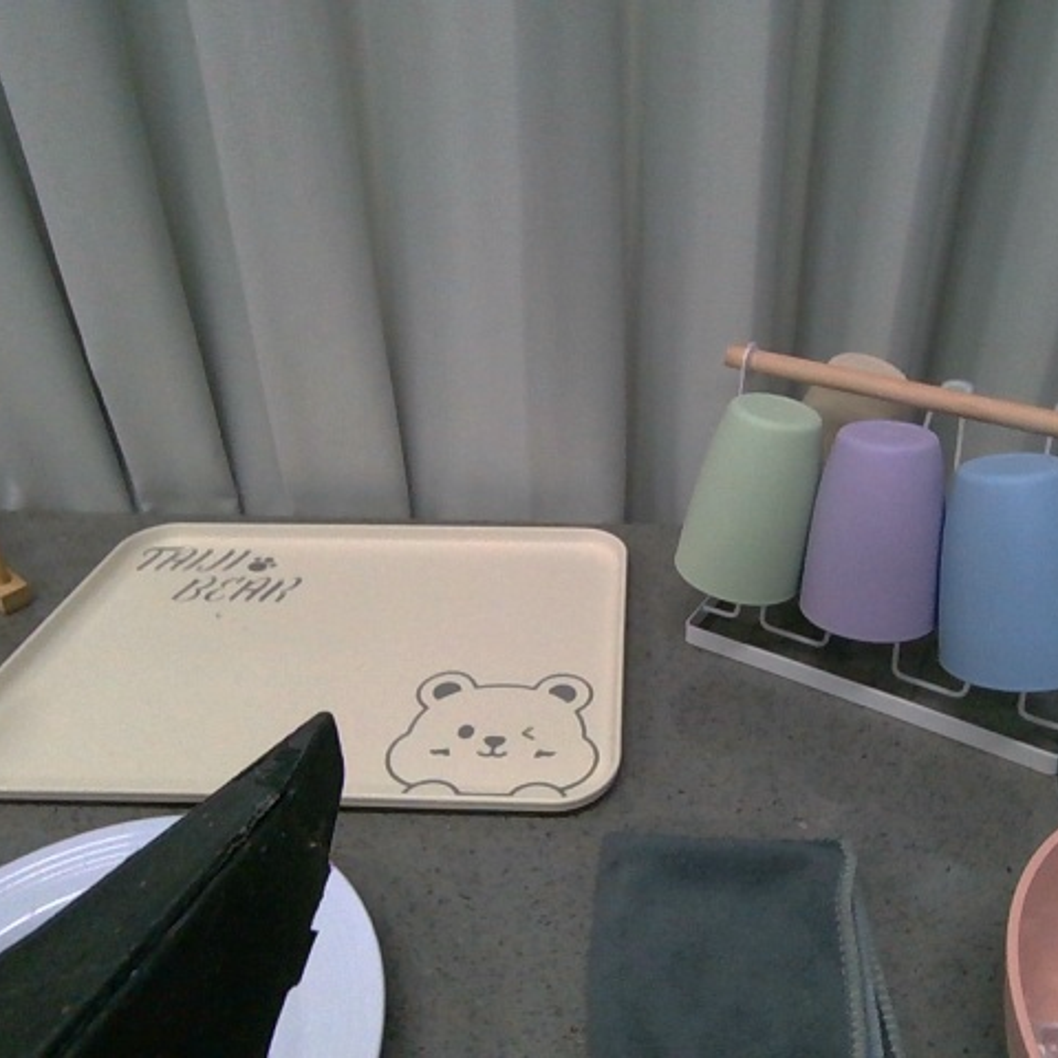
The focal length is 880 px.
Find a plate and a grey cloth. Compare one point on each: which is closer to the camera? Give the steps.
Plate: at (333, 1015), depth ~ 34.1 cm
Grey cloth: at (730, 946), depth ~ 37.9 cm
Comparison: 34.1 < 37.9
Answer: plate
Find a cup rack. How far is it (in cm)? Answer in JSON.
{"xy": [898, 682], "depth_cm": 53.0}
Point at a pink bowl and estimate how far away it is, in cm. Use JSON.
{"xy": [1054, 915], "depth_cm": 32.9}
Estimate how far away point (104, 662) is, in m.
0.563
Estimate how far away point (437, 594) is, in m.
0.632
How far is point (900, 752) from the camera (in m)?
0.497
